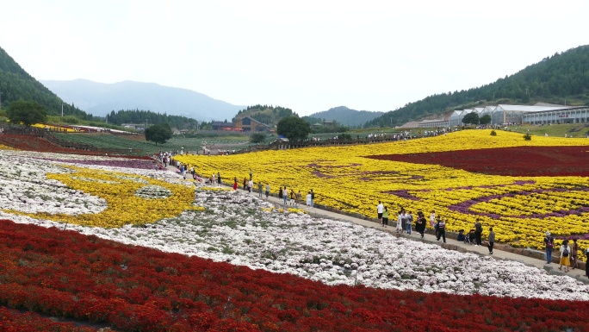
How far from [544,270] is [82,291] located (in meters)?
19.8

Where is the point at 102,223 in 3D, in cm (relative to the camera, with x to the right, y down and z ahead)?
(-1027, 308, 2802)

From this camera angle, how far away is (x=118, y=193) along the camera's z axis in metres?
39.5

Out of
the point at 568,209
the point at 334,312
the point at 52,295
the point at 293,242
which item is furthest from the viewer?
the point at 568,209

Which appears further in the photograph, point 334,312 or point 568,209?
point 568,209

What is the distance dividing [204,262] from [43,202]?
18.1m

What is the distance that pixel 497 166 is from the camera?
64.1 metres

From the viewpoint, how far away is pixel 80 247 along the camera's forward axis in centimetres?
1770

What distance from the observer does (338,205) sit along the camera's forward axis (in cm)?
4028

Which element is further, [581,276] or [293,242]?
[293,242]

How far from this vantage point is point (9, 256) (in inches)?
586

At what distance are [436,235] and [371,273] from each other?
9.65m

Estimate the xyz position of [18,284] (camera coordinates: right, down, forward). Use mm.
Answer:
(-6611, 2826, 12578)

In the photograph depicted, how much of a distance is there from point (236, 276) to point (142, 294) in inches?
156

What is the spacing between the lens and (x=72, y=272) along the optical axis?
14195 millimetres

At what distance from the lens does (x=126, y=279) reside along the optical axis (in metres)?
14.4

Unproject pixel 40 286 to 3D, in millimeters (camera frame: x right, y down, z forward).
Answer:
(-6192, 2944, 12820)

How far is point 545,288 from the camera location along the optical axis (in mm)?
21000

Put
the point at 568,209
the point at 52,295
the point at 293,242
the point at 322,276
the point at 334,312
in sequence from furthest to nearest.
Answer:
the point at 568,209 → the point at 293,242 → the point at 322,276 → the point at 334,312 → the point at 52,295

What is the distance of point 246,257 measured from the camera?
24078mm

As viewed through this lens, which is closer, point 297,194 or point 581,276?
point 581,276

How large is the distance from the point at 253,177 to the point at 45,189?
26345mm

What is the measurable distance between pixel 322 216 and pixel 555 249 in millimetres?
14617
